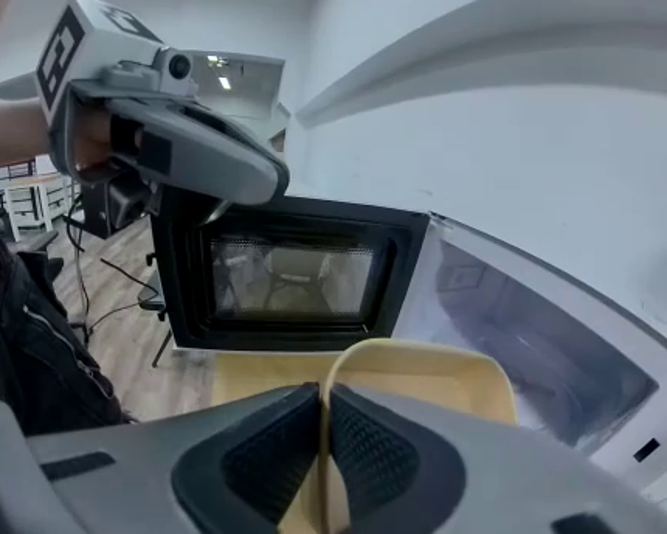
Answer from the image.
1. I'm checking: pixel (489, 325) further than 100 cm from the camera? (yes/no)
No.
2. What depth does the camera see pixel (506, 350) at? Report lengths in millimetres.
Around 373 mm.
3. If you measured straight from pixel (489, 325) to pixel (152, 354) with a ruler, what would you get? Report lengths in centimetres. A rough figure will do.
Estimated: 149 cm.
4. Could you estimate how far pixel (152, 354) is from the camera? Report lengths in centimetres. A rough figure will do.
Its depth is about 103 cm.
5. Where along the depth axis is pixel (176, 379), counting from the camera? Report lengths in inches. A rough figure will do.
Looks like 37 in.
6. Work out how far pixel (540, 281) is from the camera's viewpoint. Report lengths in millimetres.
181 mm from the camera.
